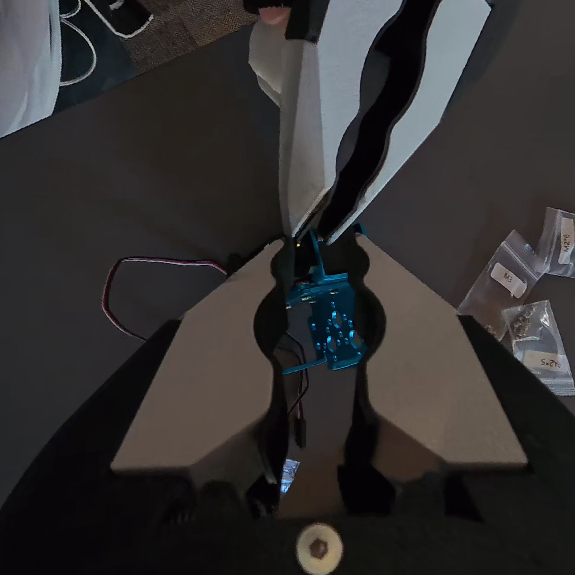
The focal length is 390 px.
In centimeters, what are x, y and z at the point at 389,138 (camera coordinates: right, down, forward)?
(3.7, -5.3, 13.5)

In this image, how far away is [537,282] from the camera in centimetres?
24.0

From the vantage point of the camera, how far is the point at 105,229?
7.46 inches

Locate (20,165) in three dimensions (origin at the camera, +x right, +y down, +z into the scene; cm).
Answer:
(-11.3, -5.3, 18.1)

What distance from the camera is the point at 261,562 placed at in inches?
2.00

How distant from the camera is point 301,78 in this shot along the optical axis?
0.115 metres

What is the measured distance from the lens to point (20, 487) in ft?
0.221

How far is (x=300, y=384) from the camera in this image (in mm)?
214

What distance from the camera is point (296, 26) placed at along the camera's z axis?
0.363ft

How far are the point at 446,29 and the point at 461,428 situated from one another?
129mm

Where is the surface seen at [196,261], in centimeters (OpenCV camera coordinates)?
(-4.3, -1.4, 19.9)

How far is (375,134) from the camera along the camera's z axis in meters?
0.139

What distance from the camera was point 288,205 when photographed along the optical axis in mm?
140

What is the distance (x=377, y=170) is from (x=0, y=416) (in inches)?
7.55
